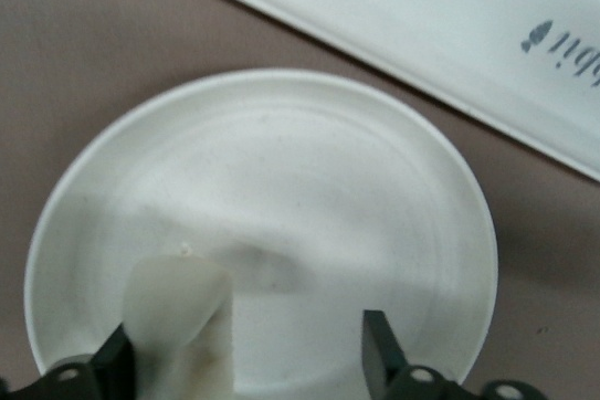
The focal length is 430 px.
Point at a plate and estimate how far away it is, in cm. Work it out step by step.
Position in the image: (301, 179)
Opposite edges: (62, 178), (487, 327)
Span in the image = √((487 - 62)² + (327 - 178)²) = 450 px
True span ≈ 19.1 cm
Depth = focal length · true span / span in the image = 430 · 19.1 / 450 = 18.3 cm
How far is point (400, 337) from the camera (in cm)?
21.2
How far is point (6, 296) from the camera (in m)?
0.19
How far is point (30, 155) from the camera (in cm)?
17.6
